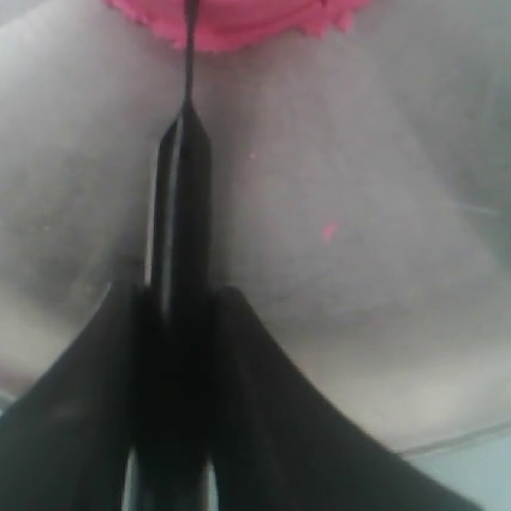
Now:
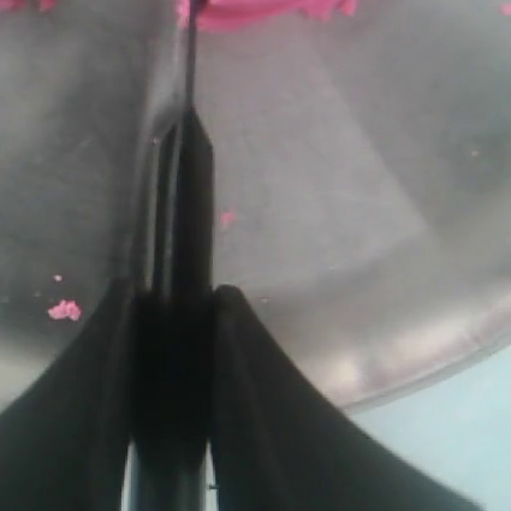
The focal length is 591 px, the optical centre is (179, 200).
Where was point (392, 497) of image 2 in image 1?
on the gripper
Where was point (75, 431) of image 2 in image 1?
on the gripper
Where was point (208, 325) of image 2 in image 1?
on the gripper
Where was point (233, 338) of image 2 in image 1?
on the gripper
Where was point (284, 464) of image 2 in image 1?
on the gripper
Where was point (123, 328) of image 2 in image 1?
on the gripper
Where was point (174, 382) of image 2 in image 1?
on the gripper
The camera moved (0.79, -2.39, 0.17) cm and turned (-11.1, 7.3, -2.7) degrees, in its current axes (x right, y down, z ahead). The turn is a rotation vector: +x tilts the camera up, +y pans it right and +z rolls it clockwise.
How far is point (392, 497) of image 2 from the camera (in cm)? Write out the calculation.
Same point in image 1: it moves with the camera, so can't triangulate
Depth ≈ 5.6 cm
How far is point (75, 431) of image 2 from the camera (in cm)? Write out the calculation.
Same point in image 1: it moves with the camera, so can't triangulate
Depth ≈ 7.3 cm
